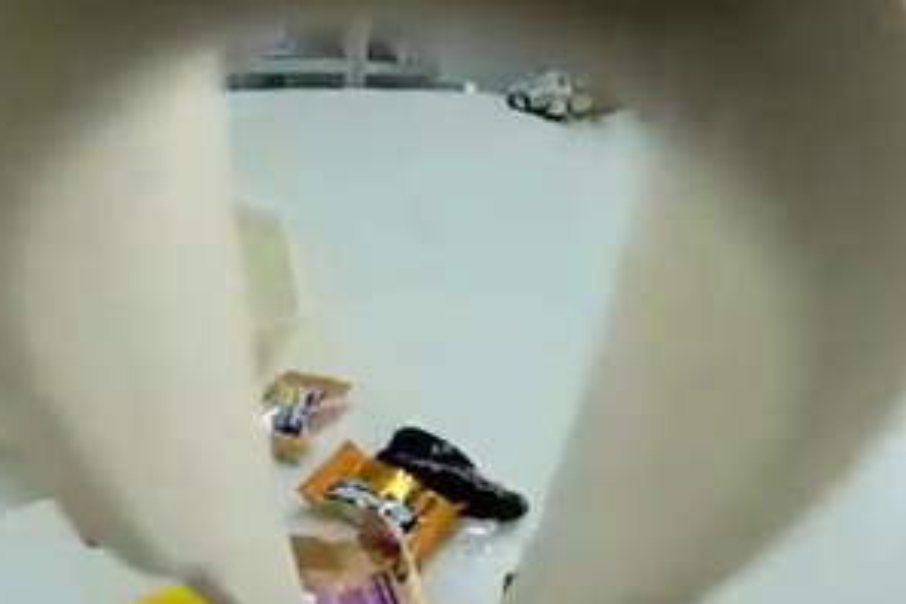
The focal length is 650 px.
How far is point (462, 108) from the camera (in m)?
1.048
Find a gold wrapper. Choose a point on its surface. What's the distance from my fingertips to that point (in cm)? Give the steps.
Where the fingertips would meet: pixel (373, 543), depth: about 12.4 cm
Gold wrapper: pixel (355, 489), depth: about 17.6 cm
Ahead = object depth - fingertip depth = 17.6 - 12.4 = 5.2 cm
Right of the fingertips: about -0.6 cm
Down from the fingertips: about 0.4 cm
Distance = sqrt(ahead^2 + right^2 + down^2) = sqrt(5.2^2 + (-0.6)^2 + 0.4^2) = 5.2 cm
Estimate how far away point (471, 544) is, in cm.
17.4
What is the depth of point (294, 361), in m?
0.257
